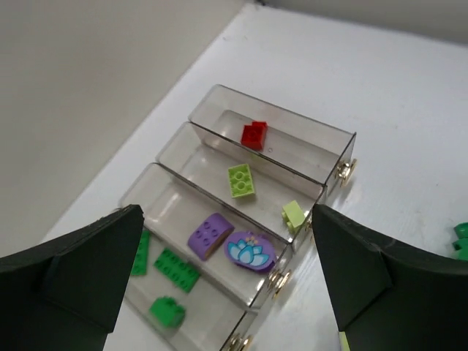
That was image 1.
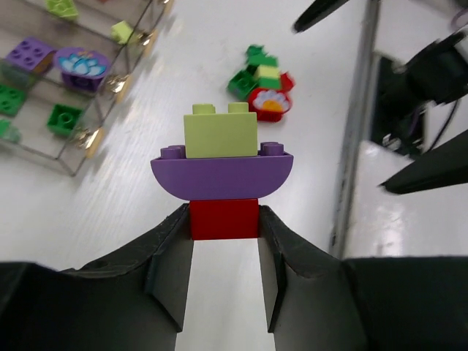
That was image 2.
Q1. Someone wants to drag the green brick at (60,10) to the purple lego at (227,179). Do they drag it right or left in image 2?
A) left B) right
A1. B

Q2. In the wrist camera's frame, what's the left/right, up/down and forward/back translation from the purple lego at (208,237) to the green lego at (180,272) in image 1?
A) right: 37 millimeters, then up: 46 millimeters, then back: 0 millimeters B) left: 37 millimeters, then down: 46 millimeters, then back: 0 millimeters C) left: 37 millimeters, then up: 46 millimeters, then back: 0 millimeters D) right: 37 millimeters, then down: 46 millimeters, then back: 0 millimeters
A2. B

